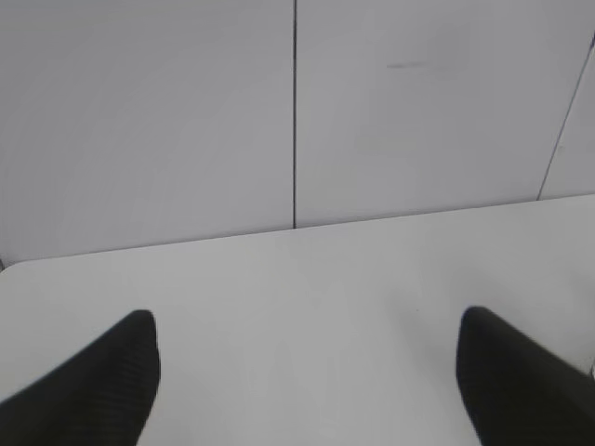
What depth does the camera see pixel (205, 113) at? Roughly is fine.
56 centimeters
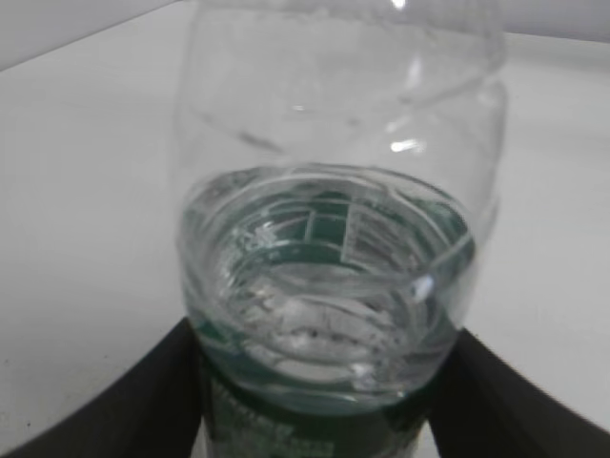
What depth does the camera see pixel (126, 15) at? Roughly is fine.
52 centimeters
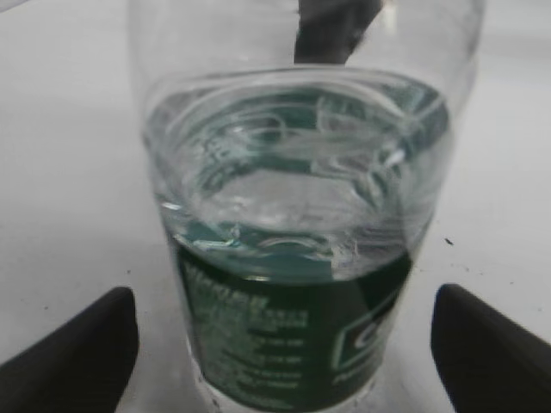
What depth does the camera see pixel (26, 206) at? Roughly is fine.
19 centimeters
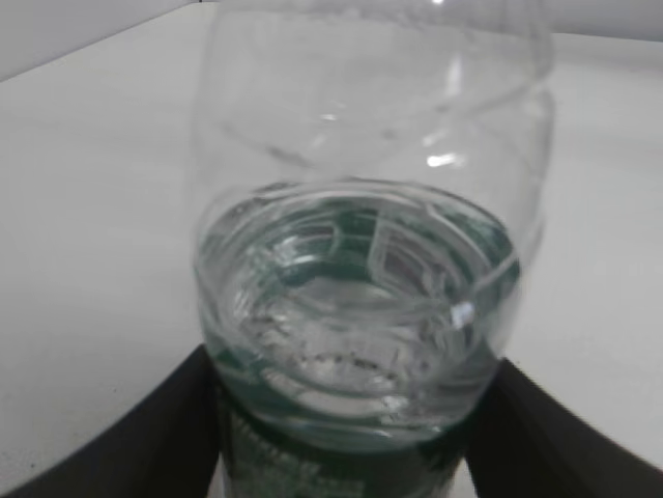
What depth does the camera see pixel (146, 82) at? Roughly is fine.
39 centimeters
